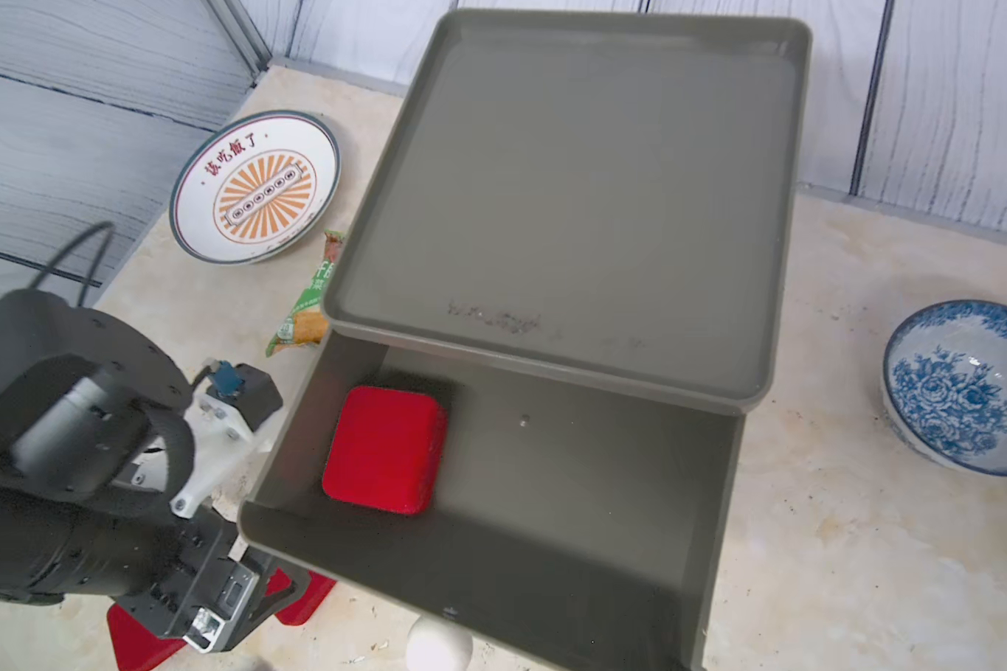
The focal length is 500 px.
What width must the gripper clear to close on the red box at pixel x=383, y=459?
The true width of the red box at pixel x=383, y=459 is 2.1 inches.

Hey, which is nearer the camera, the red box at pixel x=383, y=459 or the round plate at pixel x=256, y=186?
Weighing the red box at pixel x=383, y=459 against the round plate at pixel x=256, y=186 for camera distance, the nearer is the red box.

